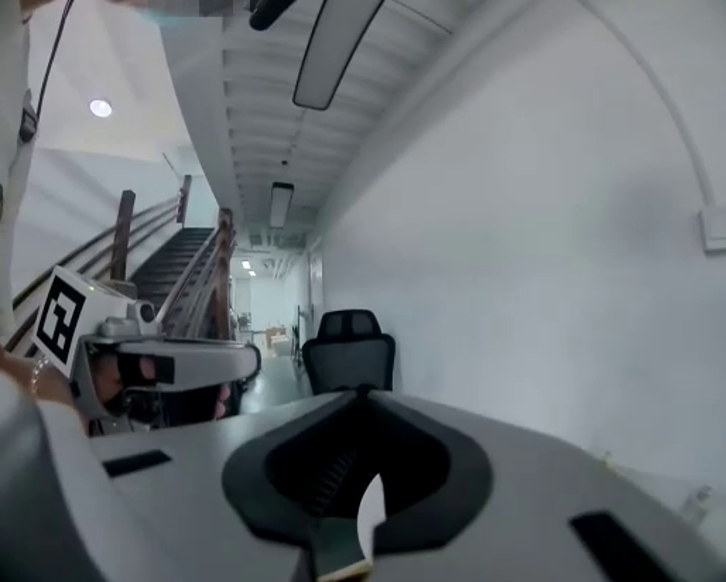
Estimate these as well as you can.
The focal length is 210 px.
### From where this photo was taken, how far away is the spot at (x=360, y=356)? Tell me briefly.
It's roughly 113.7 cm from the lens.

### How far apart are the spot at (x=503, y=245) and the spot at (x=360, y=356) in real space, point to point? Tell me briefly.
I get 87.2 cm.

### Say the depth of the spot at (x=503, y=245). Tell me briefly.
Estimated at 62.4 cm.

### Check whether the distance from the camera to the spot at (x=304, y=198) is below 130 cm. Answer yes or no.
No

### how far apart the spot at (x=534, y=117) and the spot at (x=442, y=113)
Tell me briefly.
roughly 51.3 cm

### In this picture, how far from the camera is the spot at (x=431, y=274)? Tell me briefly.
That's 96.2 cm.

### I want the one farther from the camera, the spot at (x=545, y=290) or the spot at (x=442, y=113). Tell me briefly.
That's the spot at (x=442, y=113).

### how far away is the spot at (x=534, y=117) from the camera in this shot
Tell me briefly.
The spot at (x=534, y=117) sits about 44.9 cm away.

